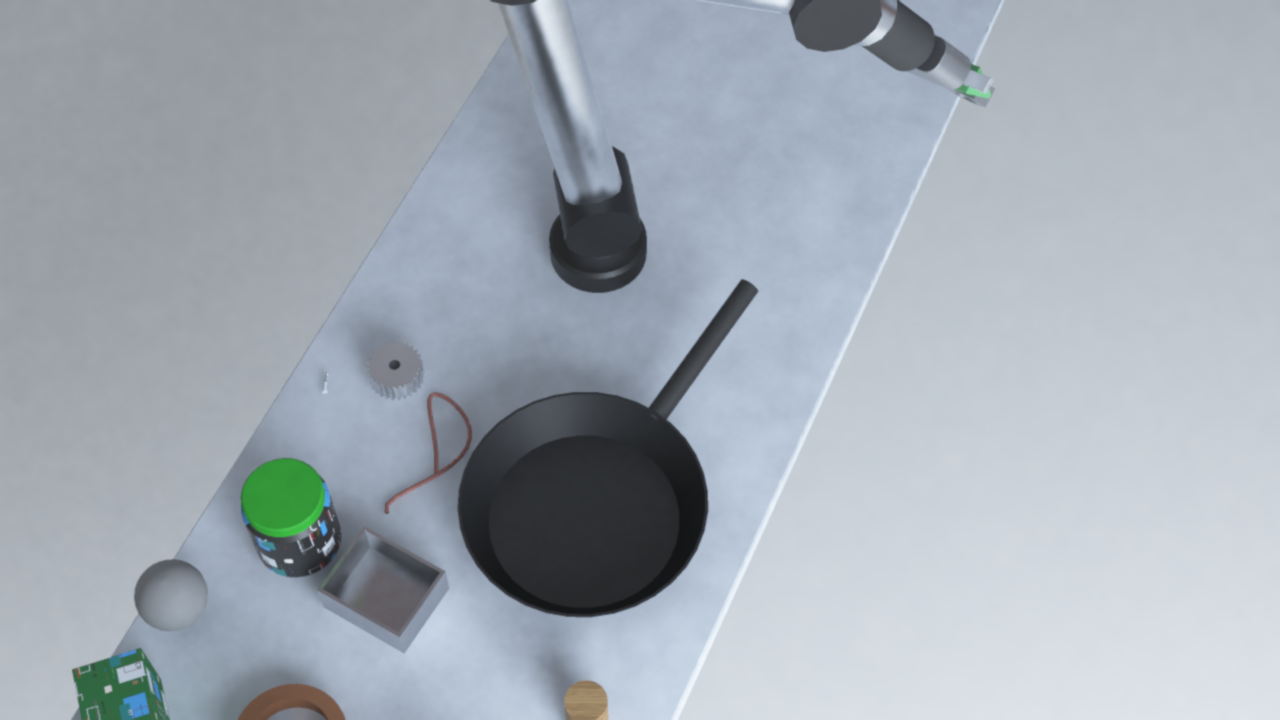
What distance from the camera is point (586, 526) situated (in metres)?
1.712

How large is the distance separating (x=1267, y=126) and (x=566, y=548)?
1.578 meters

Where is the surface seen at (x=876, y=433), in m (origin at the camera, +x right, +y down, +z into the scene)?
(0.331, 0.103, 2.462)

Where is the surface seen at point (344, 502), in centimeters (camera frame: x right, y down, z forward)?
(-29.0, 14.0, 172.9)

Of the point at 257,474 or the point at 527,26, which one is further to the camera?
the point at 257,474

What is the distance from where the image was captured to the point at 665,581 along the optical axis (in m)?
1.648

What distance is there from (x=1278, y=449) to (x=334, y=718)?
4.802ft

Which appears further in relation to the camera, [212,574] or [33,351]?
[33,351]

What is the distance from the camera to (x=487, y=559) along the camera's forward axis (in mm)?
1672

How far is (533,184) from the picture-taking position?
1.928 meters

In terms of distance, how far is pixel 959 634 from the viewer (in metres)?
2.309

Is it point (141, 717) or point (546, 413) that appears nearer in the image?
point (141, 717)

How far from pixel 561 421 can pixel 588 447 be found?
38 millimetres

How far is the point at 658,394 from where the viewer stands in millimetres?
1744

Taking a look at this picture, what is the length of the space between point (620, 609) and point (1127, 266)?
1.286 metres

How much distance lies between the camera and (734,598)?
2334 millimetres

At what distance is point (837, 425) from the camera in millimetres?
2468

